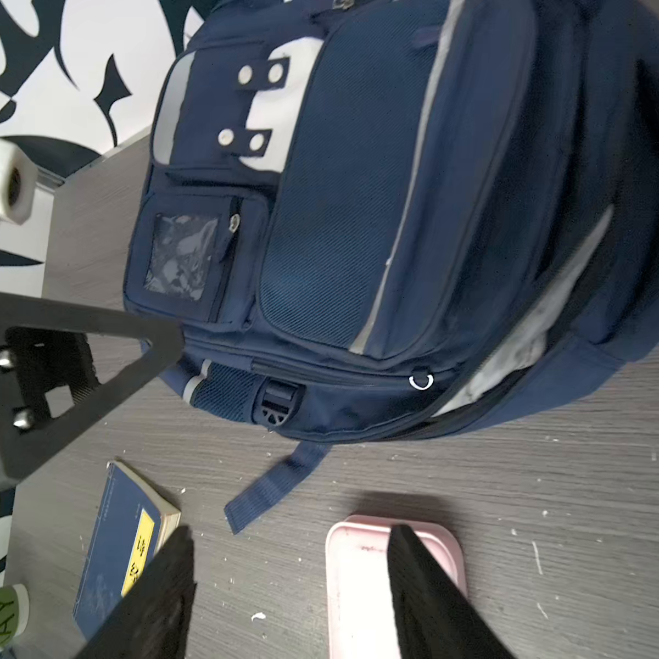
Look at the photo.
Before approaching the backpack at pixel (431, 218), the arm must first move 0.078 m right and 0.045 m up.
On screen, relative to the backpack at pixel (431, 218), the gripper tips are lower.
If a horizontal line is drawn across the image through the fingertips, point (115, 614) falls below it.
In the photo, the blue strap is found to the left of the gripper.
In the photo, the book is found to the left of the gripper.
